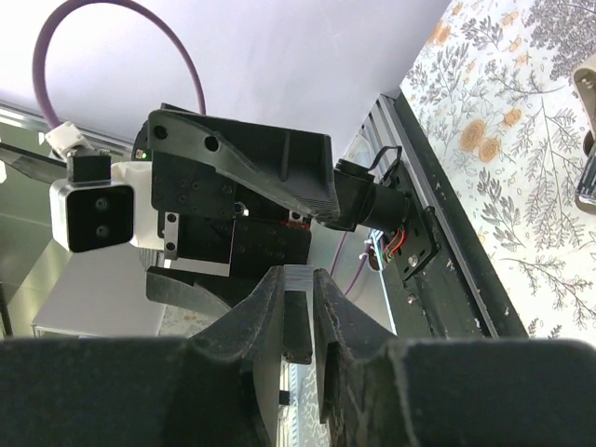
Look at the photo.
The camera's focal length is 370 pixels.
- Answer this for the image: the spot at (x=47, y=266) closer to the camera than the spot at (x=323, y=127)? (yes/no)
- no
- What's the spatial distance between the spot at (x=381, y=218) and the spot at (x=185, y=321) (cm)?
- 195.8 cm
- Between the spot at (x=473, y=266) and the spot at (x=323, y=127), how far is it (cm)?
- 48.0 cm
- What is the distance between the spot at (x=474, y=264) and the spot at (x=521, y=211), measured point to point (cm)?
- 7.5 cm
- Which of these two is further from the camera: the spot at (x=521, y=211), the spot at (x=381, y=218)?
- the spot at (x=381, y=218)
